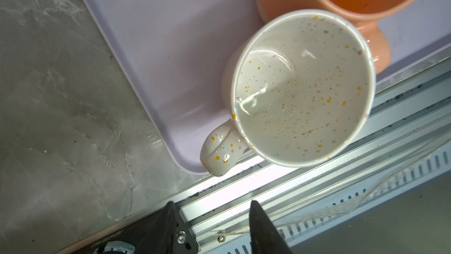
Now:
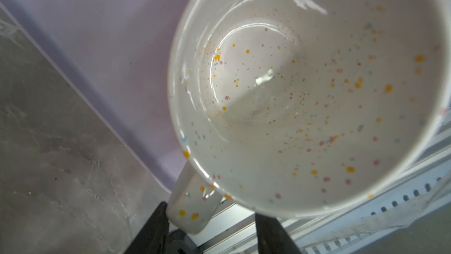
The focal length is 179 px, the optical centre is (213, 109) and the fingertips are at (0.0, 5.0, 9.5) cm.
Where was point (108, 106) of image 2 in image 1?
[142, 87]
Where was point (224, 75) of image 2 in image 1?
[239, 81]
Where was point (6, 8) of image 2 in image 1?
out of view
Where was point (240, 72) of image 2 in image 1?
[251, 81]
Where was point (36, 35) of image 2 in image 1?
[99, 20]
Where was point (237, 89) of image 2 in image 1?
[246, 93]
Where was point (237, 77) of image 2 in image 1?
[248, 85]
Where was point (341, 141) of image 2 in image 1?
[316, 132]
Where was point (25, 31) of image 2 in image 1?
[92, 13]
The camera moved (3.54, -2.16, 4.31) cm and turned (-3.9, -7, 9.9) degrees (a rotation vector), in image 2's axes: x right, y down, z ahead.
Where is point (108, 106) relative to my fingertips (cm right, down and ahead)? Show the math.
Match in image 1: (142, 87)
Lens distortion: small
With the camera's turn undone = (142, 87) rotated by (3.9, 7, -9.9) degrees = (162, 86)
Shift in x = 162 - 108 = 54 px
Pixels from centre = 162 - 213 = -51 px
Depth = (focal length × move right - pixels from centre × move ahead) / shift = (179 × 3.54 - (-51) × 4.31) / 54 = (633.66 - (-219.81)) / 54 = 853.47 / 54 = 15.8 cm
Right of the camera = (x - centre x) × depth / focal length = (108 - 213) × 15.8 / 179 = -9.3 cm
Down from the camera = (y - centre y) × depth / focal length = (106 - 109) × 15.8 / 179 = -0.3 cm
From the fingertips = (right, down, depth) - fingertips = (-9.3, -0.3, 15.8) - (0.0, 5.0, 9.5) = (-9.3, -5.3, 6.3) cm
Between the fingers? no
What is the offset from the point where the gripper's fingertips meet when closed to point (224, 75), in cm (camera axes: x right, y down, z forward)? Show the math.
Match in image 1: (239, 81)
Lens distortion: small
With the camera's turn undone = (239, 81) rotated by (3.9, 7, -9.9) degrees = (256, 61)
Shift in x = 256 - 224 = 32 px
Pixels from centre = 256 - 213 = 43 px
Depth = (focal length × move right - pixels from centre × move ahead) / shift = (179 × 3.54 - 43 × 4.31) / 32 = (633.66 - 185.33) / 32 = 448.33 / 32 = 14.0 cm
Right of the camera ≈ 0.8 cm
Down from the camera ≈ -2.5 cm
From the fingertips = (right, down, depth) - fingertips = (0.8, -2.5, 14.0) - (0.0, 5.0, 9.5) = (0.8, -7.5, 4.5) cm
Between the fingers? no
